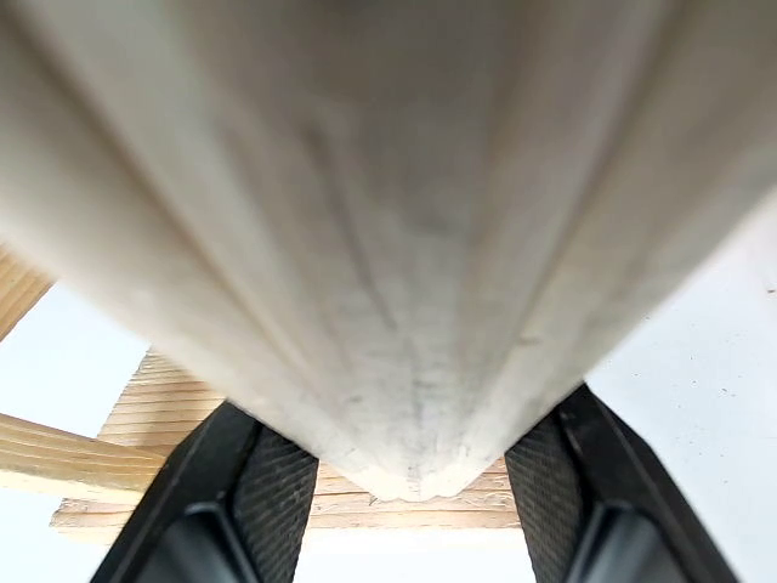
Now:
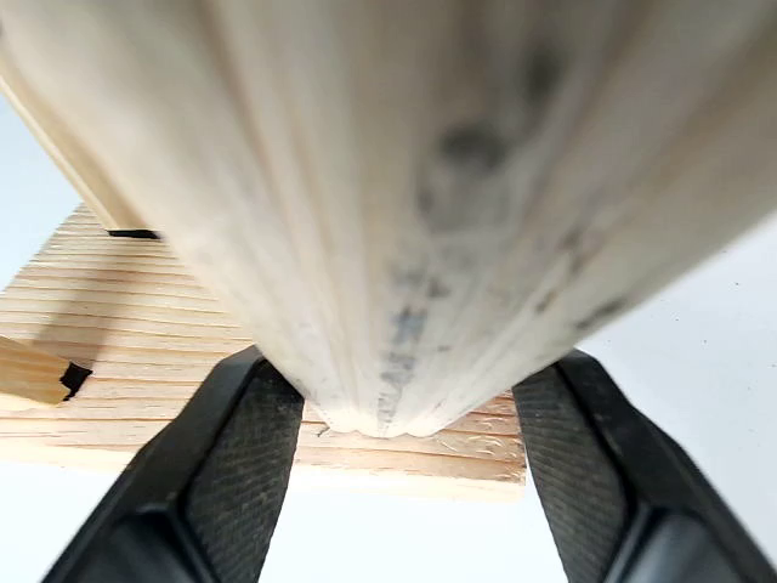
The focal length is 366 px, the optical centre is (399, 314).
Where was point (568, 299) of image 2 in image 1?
[507, 444]
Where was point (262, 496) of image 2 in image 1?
on the gripper
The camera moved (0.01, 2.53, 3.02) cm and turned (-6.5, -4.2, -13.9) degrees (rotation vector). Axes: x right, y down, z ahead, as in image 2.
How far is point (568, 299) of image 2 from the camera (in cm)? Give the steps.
Match in image 1: (507, 444)
Lens distortion: small
With the camera's turn undone = (507, 444) rotated by (6.5, 4.2, 13.9) degrees = (503, 426)
Shift in y = 426 - 299 = 127 px
Pixels from centre = 426 - 314 = 112 px
Depth = (focal length * move down - pixels from centre * move ahead) / shift = (366 * 2.53 - 112 * 3.02) / 127 = (925.98 - 338.24) / 127 = 587.74 / 127 = 4.6 cm
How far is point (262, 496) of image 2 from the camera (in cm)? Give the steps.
Match in image 1: it moves with the camera, so can't triangulate
Depth by eye: about 6.8 cm
